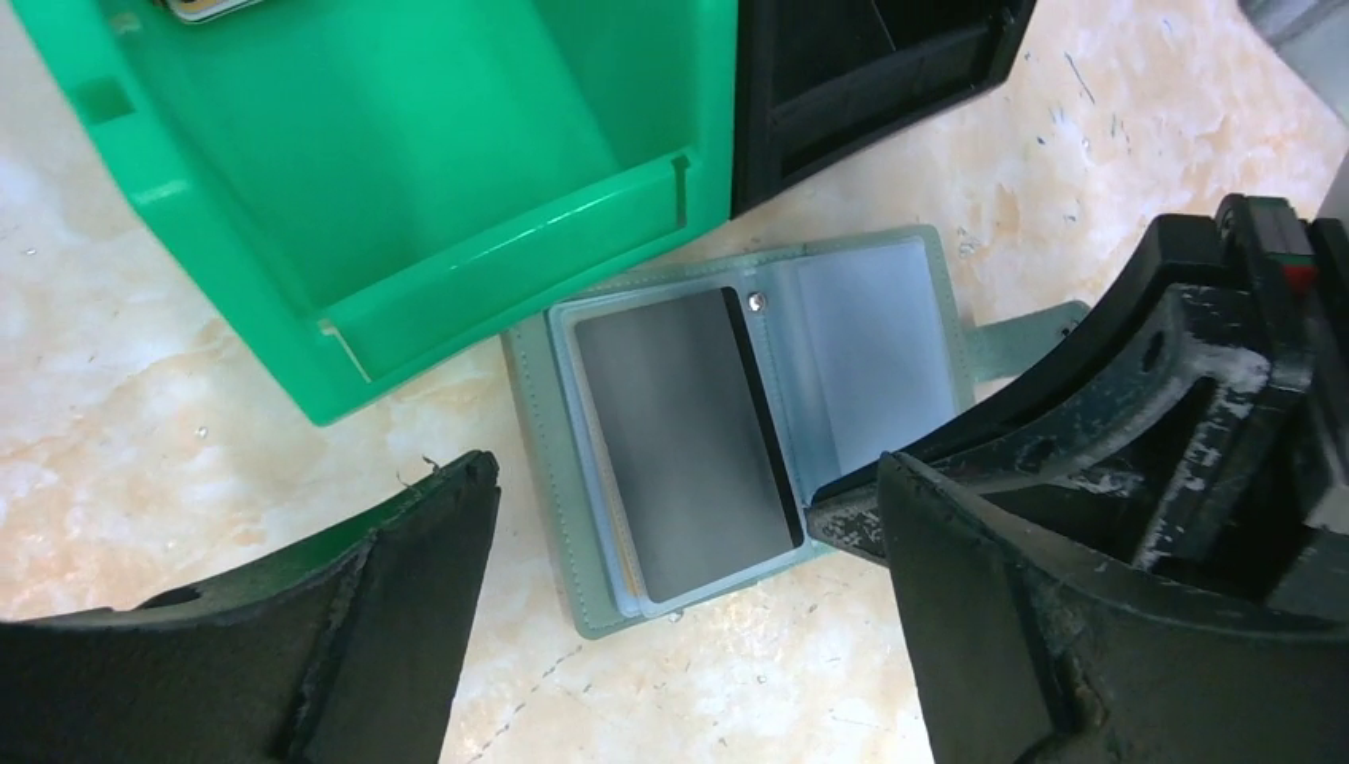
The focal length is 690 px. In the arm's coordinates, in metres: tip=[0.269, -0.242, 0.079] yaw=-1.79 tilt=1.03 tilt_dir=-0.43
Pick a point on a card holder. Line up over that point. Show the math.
Card holder: pixel (715, 378)
Where the gripper would land: (619, 470)
Gap right in the image ≈ 0.028 m
Gap up in the image ≈ 0.029 m
Image right, in the arm's axes = (cos(yaw), sin(yaw)) = (cos(-1.79), sin(-1.79)) = (-0.217, -0.976)
Image up, in the arm's axes = (-sin(yaw), cos(yaw)) = (0.976, -0.217)
Move = gap right × image right + gap up × image up = 0.028 × (-0.217, -0.976) + 0.029 × (0.976, -0.217) = (0.022, -0.034) m
Target = tip + move = (0.269, -0.242) + (0.022, -0.034) = (0.291, -0.276) m
Length of the move = √(0.022² + (-0.034)²) = 0.040 m
Lined up before the move (within 0.02 m)? 0.040 ≥ 0.02, so no
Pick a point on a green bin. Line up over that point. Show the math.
Green bin: pixel (400, 163)
Where the gripper would land: (619, 470)
Gap right in the image ≈ -0.065 m
Gap up in the image ≈ 0.086 m
Image right, in the arm's axes = (cos(yaw), sin(yaw)) = (cos(-1.79), sin(-1.79)) = (-0.217, -0.976)
Image up, in the arm's axes = (-sin(yaw), cos(yaw)) = (0.976, -0.217)
Move = gap right × image right + gap up × image up = -0.065 × (-0.217, -0.976) + 0.086 × (0.976, -0.217) = (0.098, 0.045) m
Target = tip + move = (0.269, -0.242) + (0.098, 0.045) = (0.367, -0.197) m
Length of the move = √(0.098² + 0.045²) = 0.108 m
Lined up before the move (within 0.02 m)? 0.108 ≥ 0.02, so no
